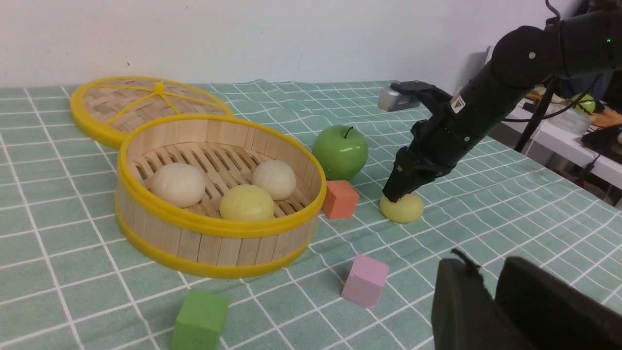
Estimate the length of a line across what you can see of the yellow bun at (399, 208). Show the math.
Real size ≈ 5.5 cm
Edges: (380, 210), (423, 207)
Apparent size = √((423 - 380)² + (210 - 207)²) = 43 px
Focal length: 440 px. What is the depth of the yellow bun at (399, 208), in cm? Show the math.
Depth = focal length × real size / apparent size = 440 × 5.5 / 43 = 56.3 cm
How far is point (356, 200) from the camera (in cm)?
53.5
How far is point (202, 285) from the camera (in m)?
0.406
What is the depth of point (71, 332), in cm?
33.5
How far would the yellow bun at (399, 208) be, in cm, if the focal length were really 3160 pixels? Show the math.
Depth = focal length × real size / apparent size = 3160 × 5.5 / 43 = 404.2 cm
